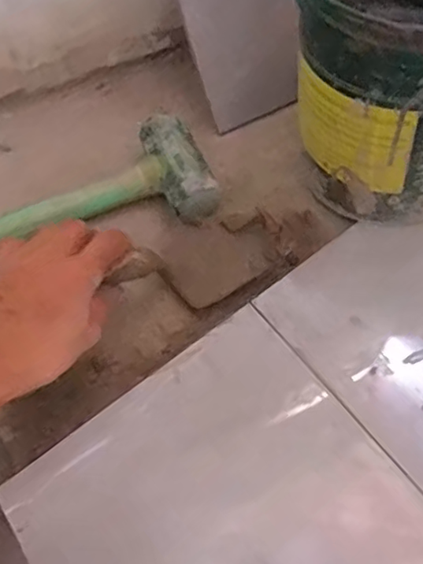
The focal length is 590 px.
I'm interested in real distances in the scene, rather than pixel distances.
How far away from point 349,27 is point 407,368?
255 mm

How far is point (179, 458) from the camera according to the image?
17.22 inches

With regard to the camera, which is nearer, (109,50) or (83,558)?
(83,558)

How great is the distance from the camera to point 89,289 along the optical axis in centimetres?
39.3

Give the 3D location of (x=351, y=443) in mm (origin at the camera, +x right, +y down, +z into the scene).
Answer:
(103, 119, 423)

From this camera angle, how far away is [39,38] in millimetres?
550

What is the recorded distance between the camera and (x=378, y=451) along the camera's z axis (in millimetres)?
419

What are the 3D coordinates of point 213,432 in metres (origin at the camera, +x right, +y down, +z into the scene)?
(0.002, 0.112, 0.443)

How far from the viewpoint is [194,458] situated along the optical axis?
17.16 inches

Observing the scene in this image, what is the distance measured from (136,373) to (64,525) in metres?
0.121

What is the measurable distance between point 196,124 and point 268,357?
0.251 meters

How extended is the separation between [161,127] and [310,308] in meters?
0.208

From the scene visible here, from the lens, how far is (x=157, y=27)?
1.957 ft

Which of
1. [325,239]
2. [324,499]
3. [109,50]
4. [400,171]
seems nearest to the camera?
[324,499]

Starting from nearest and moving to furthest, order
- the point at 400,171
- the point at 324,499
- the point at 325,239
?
the point at 324,499 < the point at 400,171 < the point at 325,239

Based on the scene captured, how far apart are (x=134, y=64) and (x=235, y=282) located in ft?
0.913

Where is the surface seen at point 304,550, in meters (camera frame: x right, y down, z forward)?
(0.065, 0.185, 0.400)

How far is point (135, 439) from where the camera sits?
0.446 meters

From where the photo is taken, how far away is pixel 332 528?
15.82 inches

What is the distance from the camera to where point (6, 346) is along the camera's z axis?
37.4cm

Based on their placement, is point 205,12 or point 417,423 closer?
point 417,423

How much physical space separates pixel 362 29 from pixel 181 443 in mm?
312

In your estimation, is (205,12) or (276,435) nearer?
(276,435)
